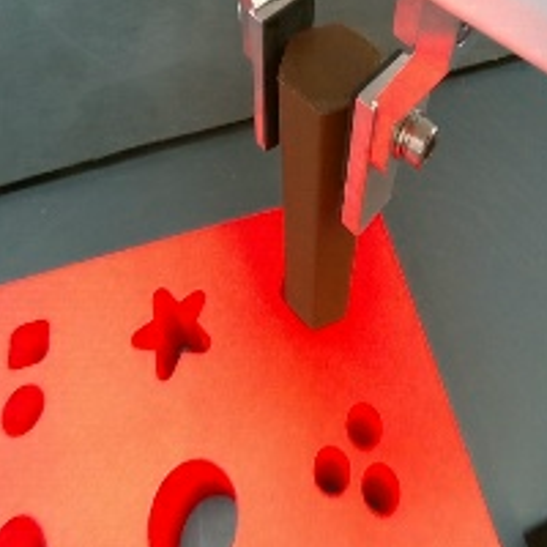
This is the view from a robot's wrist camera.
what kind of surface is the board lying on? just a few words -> a plain dark grey surface
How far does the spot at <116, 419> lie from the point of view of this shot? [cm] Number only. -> 19.0
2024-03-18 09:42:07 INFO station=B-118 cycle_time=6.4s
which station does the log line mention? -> the log line mentions station B-118.
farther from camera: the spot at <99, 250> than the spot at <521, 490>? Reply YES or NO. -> YES
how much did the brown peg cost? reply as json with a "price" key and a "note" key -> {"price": null, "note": "can't tell the price from the photo"}
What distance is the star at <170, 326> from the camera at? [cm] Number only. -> 22.7
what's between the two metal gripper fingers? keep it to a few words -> a brown peg
